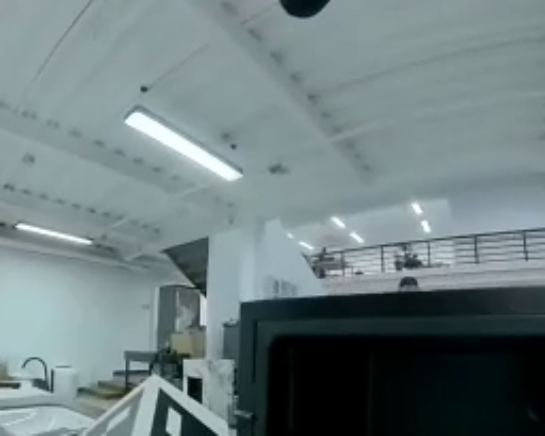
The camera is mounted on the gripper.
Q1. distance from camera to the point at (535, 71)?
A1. 2.20 m.

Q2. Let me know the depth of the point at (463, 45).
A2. 2.14 m.

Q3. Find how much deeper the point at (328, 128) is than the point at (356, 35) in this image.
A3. 0.95 m.

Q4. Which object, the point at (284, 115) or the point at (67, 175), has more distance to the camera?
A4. The point at (67, 175).

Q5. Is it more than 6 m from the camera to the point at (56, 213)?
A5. No.

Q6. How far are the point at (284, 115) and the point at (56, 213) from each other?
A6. 3.57 m.

